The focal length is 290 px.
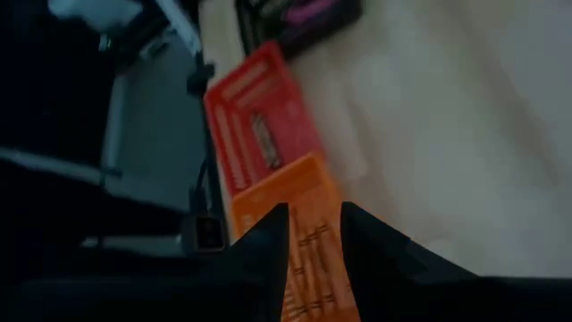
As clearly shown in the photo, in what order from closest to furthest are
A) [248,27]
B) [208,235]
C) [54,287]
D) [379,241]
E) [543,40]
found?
[54,287], [379,241], [543,40], [208,235], [248,27]

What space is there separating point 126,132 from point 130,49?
122.2cm

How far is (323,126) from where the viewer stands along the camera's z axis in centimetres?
33.9

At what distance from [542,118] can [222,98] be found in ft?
1.079

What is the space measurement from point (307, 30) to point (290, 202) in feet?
0.659

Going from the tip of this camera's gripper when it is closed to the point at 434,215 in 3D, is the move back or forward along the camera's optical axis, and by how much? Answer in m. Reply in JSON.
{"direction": "forward", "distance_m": 0.151}

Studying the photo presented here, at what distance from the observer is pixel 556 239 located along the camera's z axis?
21.6cm

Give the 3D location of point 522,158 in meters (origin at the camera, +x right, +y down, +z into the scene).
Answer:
(0.193, -0.003, 0.237)

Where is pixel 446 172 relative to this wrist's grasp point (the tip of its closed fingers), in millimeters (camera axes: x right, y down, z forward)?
(134, -10, 154)

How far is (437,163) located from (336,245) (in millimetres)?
125

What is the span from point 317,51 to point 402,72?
0.113 meters

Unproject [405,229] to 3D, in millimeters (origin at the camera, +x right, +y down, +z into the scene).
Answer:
(110, 62, 270)

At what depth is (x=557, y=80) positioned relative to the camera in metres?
0.237

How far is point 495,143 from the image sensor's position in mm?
249

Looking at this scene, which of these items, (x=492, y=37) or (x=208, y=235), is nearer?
(x=492, y=37)

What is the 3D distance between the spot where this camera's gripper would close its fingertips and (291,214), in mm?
221

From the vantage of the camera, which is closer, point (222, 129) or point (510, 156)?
point (510, 156)

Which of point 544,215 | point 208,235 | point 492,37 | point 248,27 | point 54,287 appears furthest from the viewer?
point 248,27

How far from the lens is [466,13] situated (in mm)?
285

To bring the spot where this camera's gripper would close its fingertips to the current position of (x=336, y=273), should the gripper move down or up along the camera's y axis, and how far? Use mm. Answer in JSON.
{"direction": "down", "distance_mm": 92}

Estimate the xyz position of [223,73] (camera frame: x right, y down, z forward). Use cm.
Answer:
(-9.8, -13.7, 44.9)

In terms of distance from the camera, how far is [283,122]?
367 millimetres

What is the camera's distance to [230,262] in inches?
2.49

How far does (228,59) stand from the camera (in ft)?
1.478

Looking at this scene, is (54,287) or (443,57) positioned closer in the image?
(54,287)

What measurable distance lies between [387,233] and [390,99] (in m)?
0.254

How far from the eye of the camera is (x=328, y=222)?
30.6 cm
